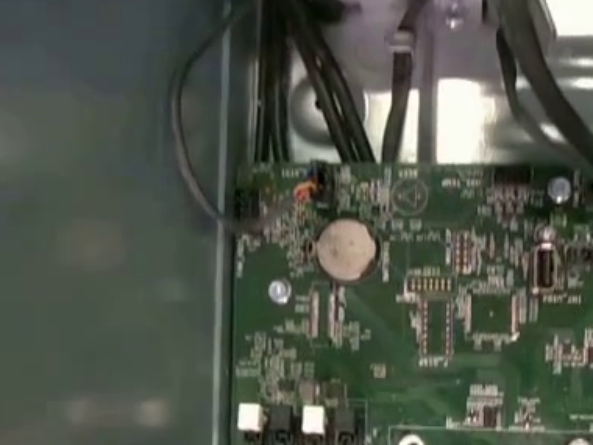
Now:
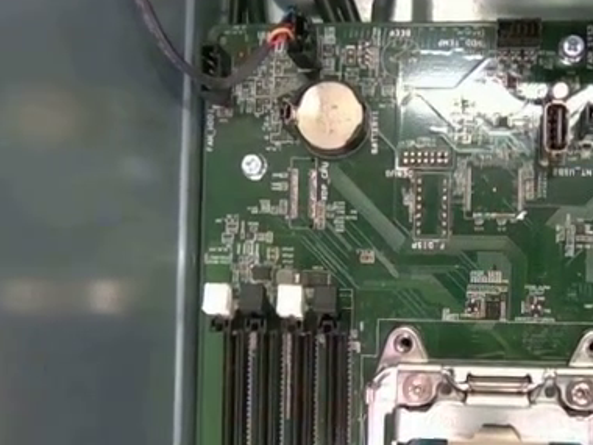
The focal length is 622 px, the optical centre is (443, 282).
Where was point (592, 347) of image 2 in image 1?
out of view
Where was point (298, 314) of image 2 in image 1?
[320, 430]
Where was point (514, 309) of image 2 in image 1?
[508, 419]
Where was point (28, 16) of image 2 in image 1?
[105, 224]
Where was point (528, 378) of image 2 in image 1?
out of view
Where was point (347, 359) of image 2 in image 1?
out of view
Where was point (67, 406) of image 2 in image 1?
out of view
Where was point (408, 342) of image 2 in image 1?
out of view
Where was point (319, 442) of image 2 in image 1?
out of view
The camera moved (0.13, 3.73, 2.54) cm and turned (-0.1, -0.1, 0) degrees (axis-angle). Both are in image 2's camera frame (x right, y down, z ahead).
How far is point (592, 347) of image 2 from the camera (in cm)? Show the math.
Match in image 1: out of view, so can't triangulate
Estimated depth ≈ 18.0 cm
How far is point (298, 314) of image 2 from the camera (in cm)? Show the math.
Match in image 1: (320, 430)
Lens distortion: small
With the camera's turn undone = (320, 430) rotated by (0.1, 0.1, 0) degrees = (321, 429)
Parallax in y = 429 - 314 = 115 px
Pixels from centre = 429 - 282 = 147 px
Depth = (focal length * move down - pixels from centre * move ahead) / parallax = (622 * 3.73 - 147 * 2.54) / 115 = (2320.06 - 373.38) / 115 = 1946.68 / 115 = 16.9 cm
